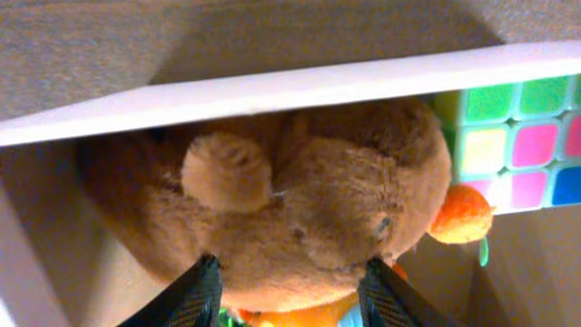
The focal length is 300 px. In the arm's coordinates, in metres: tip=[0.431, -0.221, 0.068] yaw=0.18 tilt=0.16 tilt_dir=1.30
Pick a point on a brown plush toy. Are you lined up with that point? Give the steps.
Brown plush toy: pixel (300, 192)
Where the gripper would land: (289, 266)
Error right in the picture ≈ 0.004 m
Error up in the picture ≈ 0.026 m
Picture right, in the arm's axes = (cos(yaw), sin(yaw)) = (cos(0.18), sin(0.18)) = (0.984, 0.179)
Picture up, in the arm's axes = (-sin(yaw), cos(yaw)) = (-0.179, 0.984)
Move = error right · picture right + error up · picture up = 0.004 · (0.984, 0.179) + 0.026 · (-0.179, 0.984) = (-0.001, 0.026) m
Target = tip + move = (0.431, -0.221) + (-0.001, 0.026) = (0.430, -0.195) m
Length of the move = √((-0.001)² + 0.026²) = 0.026 m
Lined up (within 0.02 m)? 0.026 ≥ 0.02, so no
